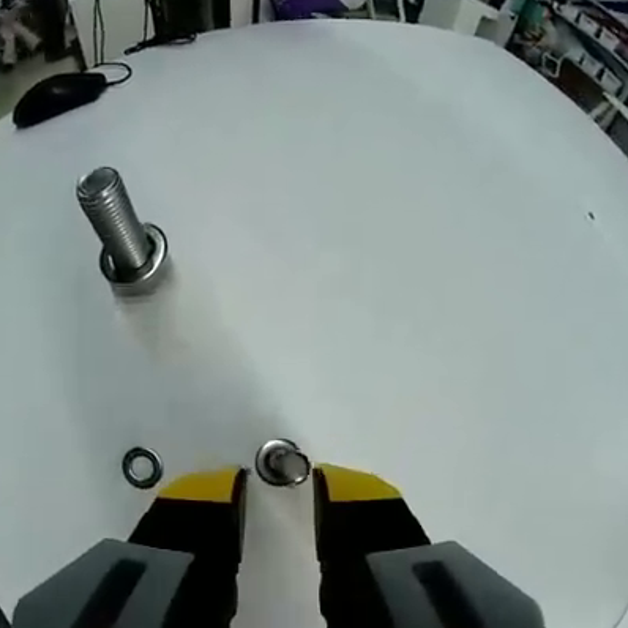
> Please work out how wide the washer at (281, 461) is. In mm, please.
23 millimeters
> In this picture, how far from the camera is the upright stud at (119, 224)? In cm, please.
12.5 centimeters
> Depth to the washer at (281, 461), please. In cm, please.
13.2 centimeters
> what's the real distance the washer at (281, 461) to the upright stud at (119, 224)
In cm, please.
12.0 centimeters
